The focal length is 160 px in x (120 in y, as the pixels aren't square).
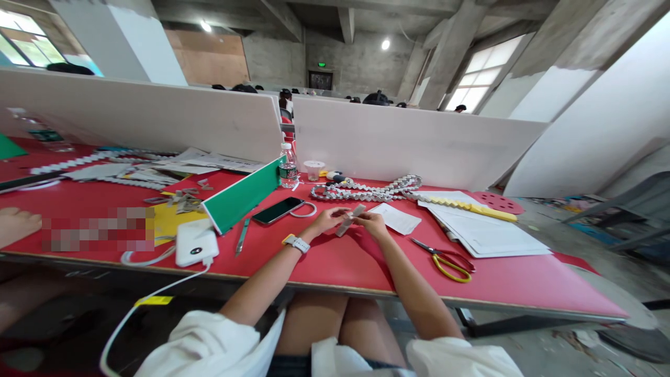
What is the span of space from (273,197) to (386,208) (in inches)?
15.96

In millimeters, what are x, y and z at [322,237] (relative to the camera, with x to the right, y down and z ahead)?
(-44, 172, 447)

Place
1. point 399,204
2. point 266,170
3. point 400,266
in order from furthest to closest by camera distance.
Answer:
point 399,204
point 266,170
point 400,266

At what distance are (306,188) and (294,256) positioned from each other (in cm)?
37.8

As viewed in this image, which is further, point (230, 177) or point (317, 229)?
point (230, 177)

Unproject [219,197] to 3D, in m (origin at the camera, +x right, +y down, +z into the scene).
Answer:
(-0.272, 0.025, 0.376)

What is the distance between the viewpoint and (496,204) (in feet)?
3.905

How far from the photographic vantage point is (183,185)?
58.3 centimetres

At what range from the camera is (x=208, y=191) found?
569 mm

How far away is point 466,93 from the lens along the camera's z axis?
4.341 meters

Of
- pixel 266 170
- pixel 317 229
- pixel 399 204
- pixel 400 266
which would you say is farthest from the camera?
pixel 399 204

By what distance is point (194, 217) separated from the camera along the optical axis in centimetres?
47.7

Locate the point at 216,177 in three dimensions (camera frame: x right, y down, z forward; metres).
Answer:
(-0.477, -0.062, 0.643)

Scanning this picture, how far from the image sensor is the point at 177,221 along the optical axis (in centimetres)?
45.8

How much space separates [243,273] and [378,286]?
0.950ft

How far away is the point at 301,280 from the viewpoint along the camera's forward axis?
0.340m

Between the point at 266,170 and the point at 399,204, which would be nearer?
the point at 266,170

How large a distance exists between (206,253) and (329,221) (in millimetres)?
283

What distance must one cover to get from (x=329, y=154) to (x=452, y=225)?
1.885ft

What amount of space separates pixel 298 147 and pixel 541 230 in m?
2.668

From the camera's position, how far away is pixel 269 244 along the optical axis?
1.384 feet

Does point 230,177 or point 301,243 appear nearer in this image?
point 301,243

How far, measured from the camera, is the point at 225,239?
0.418 m
